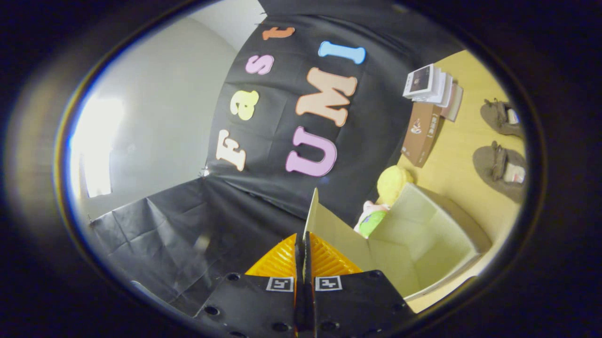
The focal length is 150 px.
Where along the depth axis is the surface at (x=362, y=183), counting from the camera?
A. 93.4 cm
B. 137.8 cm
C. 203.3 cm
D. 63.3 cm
A
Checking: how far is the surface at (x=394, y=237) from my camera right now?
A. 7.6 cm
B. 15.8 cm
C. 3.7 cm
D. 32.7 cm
D
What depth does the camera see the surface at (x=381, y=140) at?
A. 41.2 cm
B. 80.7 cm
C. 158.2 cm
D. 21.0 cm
B
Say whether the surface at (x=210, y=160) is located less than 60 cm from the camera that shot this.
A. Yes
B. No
B
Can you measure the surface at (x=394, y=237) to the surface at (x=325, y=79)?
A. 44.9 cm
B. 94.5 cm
B
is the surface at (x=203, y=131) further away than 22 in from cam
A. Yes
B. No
A
